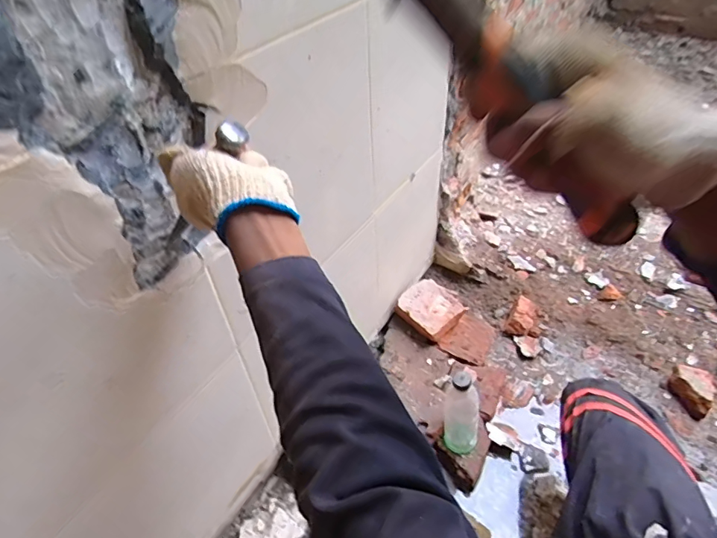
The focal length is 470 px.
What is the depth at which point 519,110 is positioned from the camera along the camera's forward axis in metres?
0.244

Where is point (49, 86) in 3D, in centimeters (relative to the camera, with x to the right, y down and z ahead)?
(-22.3, -13.2, 33.7)

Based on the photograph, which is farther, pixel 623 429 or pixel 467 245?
pixel 467 245

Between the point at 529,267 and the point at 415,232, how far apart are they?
1.028ft

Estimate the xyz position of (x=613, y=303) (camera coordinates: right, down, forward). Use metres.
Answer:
(0.574, 0.078, 1.046)

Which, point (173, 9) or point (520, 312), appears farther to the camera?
point (520, 312)

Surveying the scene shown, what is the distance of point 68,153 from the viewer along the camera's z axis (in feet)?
1.178

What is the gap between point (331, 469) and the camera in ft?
0.883

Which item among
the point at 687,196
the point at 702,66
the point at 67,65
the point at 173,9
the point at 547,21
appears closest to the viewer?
the point at 687,196

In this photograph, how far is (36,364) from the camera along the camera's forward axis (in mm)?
381

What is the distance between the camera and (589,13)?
1.954 metres

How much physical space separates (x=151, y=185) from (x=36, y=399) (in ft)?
0.678

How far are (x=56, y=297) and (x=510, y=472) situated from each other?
77.0 cm

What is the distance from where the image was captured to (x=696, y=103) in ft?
5.450

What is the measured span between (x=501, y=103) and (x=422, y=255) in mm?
851

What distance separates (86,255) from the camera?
1.276 ft

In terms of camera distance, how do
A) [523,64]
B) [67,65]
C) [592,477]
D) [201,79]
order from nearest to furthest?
[523,64] → [67,65] → [201,79] → [592,477]

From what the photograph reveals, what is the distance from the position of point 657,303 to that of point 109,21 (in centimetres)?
112.7

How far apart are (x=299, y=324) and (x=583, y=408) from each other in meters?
0.548

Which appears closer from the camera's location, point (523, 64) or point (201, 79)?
point (523, 64)

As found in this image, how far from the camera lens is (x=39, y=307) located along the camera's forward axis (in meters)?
0.369

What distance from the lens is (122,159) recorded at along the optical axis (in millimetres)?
399

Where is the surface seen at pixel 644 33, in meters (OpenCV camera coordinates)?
(1.275, -1.053, 2.077)
